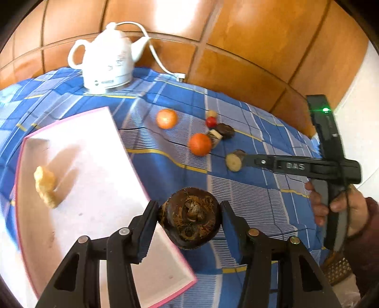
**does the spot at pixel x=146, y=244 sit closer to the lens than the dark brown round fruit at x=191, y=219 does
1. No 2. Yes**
2

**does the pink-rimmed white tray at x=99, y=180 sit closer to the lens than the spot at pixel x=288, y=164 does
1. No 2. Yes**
1

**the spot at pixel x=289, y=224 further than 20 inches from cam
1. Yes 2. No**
2

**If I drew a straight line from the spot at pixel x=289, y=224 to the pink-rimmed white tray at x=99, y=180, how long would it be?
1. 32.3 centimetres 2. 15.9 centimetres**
1

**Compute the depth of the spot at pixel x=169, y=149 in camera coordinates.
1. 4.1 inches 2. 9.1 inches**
2

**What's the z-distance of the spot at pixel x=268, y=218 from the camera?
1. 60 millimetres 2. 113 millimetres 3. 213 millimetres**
3

